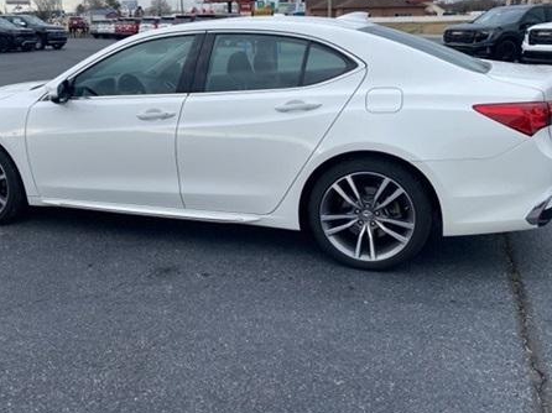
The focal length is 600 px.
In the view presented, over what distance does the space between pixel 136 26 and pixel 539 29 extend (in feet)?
89.3

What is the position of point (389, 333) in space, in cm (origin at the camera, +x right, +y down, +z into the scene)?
(59, 67, 323)

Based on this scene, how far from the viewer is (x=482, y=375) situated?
289 centimetres

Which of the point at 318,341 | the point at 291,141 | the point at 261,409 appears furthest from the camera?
the point at 291,141

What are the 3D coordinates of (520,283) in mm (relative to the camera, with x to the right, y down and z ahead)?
(1500, 473, 3815)

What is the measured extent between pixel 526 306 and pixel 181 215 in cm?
225

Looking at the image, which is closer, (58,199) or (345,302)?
(345,302)

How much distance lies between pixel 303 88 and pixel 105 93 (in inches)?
58.2

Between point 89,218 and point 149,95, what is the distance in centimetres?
137

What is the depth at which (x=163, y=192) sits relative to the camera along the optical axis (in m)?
4.16

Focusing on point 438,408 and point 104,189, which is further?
point 104,189

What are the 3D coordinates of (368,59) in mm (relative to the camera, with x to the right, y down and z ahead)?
(578, -926, 3775)

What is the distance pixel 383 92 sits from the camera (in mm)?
3704

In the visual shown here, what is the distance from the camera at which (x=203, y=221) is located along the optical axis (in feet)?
14.8

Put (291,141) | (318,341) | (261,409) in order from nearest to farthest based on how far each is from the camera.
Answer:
(261,409) → (318,341) → (291,141)

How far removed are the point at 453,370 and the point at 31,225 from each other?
11.1 ft

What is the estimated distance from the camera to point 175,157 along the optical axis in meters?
4.04

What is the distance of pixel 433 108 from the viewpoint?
3.59 meters

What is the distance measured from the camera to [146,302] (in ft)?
11.6

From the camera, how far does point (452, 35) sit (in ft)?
56.8

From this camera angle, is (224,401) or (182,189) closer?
(224,401)

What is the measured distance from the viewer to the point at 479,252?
168 inches

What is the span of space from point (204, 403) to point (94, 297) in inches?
49.0
